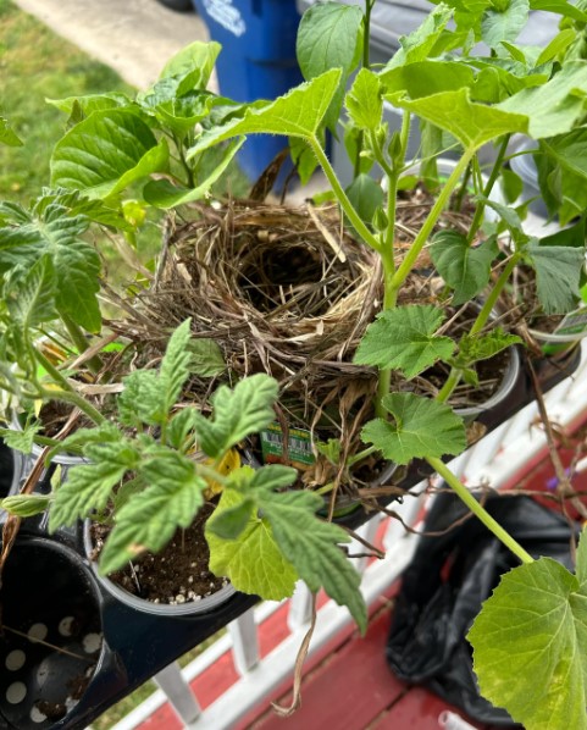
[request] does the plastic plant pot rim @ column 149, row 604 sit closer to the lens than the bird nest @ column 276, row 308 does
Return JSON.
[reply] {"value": true}
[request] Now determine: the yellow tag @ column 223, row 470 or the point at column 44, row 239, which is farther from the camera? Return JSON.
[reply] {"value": "yellow tag @ column 223, row 470"}
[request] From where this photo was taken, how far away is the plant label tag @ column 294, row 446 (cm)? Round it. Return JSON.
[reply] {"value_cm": 70}
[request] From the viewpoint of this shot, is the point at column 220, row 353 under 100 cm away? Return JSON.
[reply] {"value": true}
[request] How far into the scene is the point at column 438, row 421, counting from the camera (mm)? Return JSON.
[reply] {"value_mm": 635}
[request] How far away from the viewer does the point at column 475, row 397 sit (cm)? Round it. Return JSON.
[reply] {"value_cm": 77}
